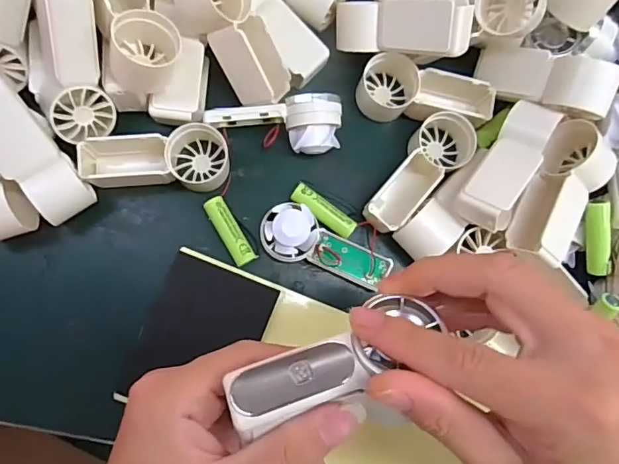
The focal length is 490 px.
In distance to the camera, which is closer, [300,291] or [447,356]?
[447,356]

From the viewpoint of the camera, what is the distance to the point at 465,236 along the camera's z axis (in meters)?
0.324

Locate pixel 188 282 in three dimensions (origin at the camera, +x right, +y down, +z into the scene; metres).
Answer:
(-0.083, 0.035, 0.337)

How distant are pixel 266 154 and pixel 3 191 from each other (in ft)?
0.543

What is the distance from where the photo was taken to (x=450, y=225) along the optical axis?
0.327m

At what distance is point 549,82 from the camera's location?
12.63 inches

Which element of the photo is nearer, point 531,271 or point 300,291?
point 531,271

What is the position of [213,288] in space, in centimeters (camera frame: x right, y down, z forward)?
(-6.7, 3.9, 33.9)

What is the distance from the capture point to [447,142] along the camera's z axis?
1.201ft

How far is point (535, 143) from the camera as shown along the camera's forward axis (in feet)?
1.025

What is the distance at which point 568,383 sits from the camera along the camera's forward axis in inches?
6.58

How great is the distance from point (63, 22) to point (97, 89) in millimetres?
41

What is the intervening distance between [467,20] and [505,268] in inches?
7.61

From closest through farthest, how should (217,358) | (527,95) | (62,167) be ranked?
(217,358) < (62,167) < (527,95)

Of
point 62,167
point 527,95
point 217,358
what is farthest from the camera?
point 527,95

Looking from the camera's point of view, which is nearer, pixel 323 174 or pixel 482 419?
pixel 482 419

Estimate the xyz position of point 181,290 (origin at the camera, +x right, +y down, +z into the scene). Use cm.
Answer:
(-8.8, 4.0, 33.6)

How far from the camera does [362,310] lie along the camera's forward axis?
202 mm

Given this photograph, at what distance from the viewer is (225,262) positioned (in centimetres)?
34.4

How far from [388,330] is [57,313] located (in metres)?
0.243

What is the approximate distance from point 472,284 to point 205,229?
205 millimetres

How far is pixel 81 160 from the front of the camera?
314 millimetres

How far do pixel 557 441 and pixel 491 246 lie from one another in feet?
0.577
